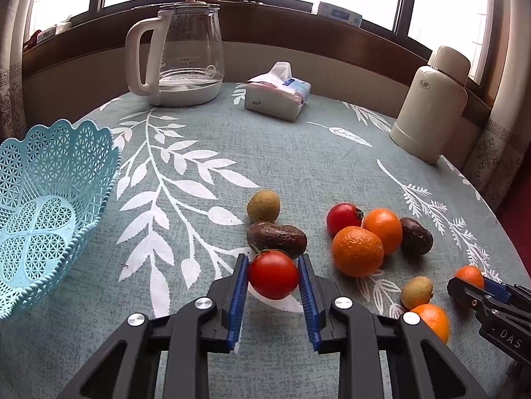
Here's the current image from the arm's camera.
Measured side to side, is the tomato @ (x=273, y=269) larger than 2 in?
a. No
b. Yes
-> a
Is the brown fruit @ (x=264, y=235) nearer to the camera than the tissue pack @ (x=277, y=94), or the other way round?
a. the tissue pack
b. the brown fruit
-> b
